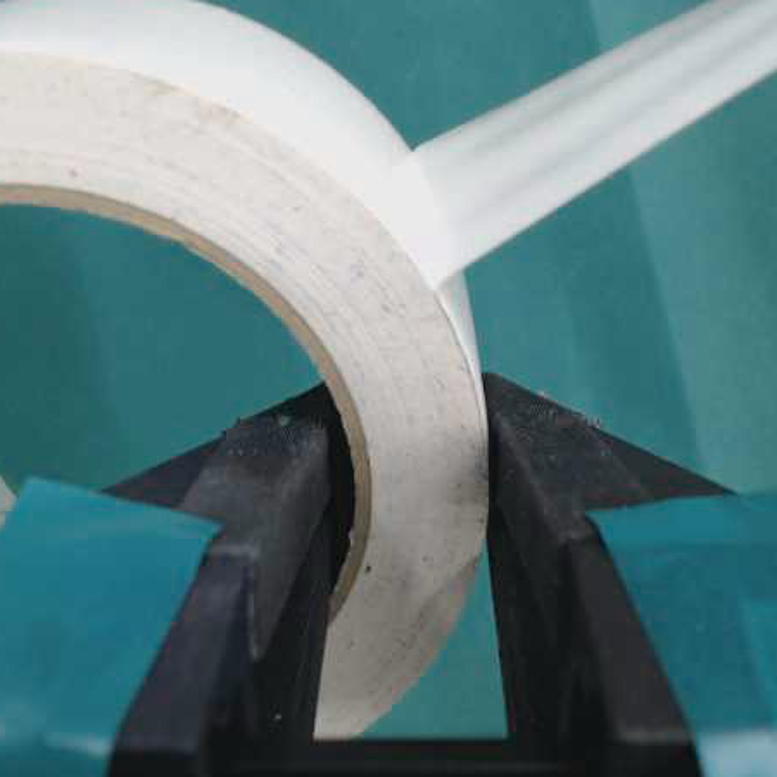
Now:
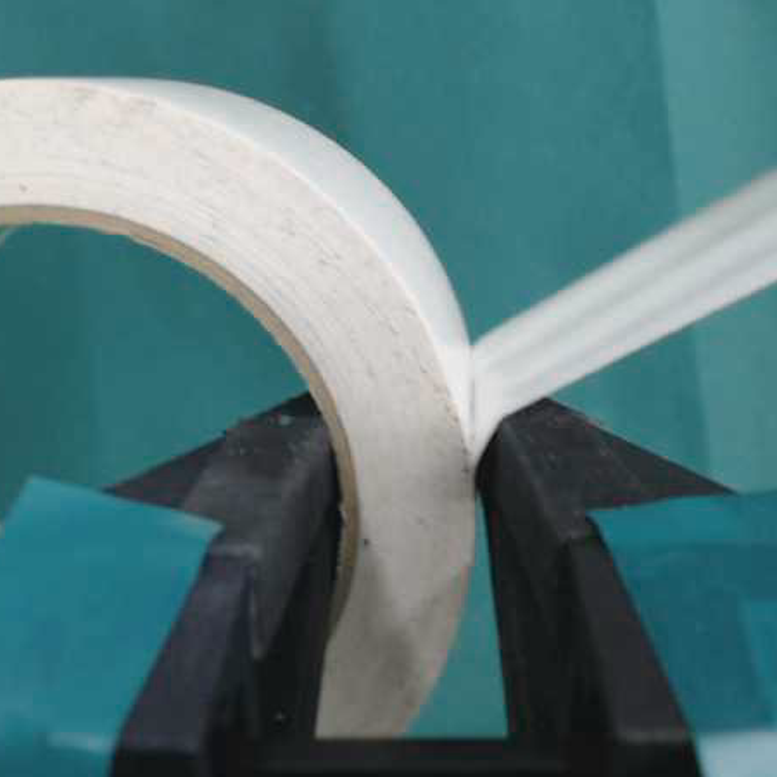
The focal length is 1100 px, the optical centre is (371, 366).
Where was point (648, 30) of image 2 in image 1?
[575, 32]
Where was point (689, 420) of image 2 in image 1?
[668, 415]
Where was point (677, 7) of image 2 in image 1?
[602, 6]
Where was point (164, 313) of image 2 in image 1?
[136, 376]
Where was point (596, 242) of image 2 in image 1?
[550, 250]
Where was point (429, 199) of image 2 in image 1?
hidden
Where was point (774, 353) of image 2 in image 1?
[745, 336]
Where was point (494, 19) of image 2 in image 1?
[421, 45]
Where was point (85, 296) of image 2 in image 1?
[58, 370]
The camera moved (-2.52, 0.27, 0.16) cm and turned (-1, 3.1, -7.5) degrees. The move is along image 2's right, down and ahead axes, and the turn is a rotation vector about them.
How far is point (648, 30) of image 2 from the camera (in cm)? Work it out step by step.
In image 1: (575, 32)
Lens distortion: small
Corrected for the turn = (575, 32) rotated by (1, -3.1, 7.5) degrees = (558, 40)
Disparity in x = 558 − 648 = -90 px
Pixels from centre = 558 − 371 = 187 px
Depth = (focal length × move right − pixels from centre × move ahead) / disparity = (1100 × (-2.52) − 187 × 0.16) / (-90) = (-2772 − 29.92) / (-90) = -2801.92 / (-90) = 31.1 cm
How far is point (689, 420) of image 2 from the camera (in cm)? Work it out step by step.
In image 1: (668, 415)
Lens distortion: small
Corrected for the turn = (668, 415) rotated by (1, -3.1, 7.5) degrees = (597, 429)
Disparity in x = 597 − 689 = -92 px
Pixels from centre = 597 − 371 = 226 px
Depth = (focal length × move right − pixels from centre × move ahead) / disparity = (1100 × (-2.52) − 226 × 0.16) / (-92) = (-2772 − 36.16) / (-92) = -2808.16 / (-92) = 30.5 cm
